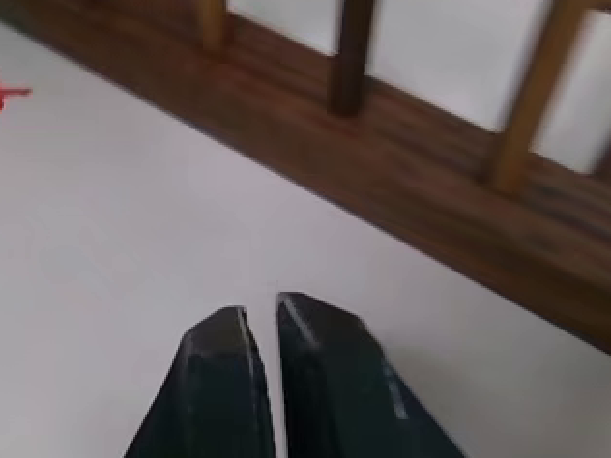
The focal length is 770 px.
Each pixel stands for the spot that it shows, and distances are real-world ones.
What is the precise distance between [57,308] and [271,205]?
0.180 ft

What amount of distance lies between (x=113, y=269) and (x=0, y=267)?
26mm

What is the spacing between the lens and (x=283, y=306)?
0.316ft

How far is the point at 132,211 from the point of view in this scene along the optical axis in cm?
17.9

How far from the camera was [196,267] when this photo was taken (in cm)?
17.1

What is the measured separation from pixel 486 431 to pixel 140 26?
4.85 inches

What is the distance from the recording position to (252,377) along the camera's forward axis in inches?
3.03

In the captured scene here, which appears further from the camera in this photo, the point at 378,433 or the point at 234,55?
the point at 234,55

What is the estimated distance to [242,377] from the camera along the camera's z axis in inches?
3.02

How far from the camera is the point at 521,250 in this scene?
159 millimetres

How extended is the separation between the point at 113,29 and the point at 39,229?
0.178 feet

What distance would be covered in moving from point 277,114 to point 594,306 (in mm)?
77

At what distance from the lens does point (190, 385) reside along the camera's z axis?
0.075 meters

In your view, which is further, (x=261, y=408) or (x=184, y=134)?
(x=184, y=134)

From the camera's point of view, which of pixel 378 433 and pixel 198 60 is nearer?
pixel 378 433

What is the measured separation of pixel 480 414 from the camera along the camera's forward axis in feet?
0.507

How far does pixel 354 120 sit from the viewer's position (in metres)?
0.175

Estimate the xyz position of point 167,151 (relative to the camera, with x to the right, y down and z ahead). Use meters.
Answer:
(-0.035, -0.019, 0.190)

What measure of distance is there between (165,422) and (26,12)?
166 mm

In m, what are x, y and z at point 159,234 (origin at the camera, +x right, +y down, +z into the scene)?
(-0.034, 0.001, 0.176)

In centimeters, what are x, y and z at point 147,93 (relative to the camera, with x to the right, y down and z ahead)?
(-4.1, -3.5, 19.7)
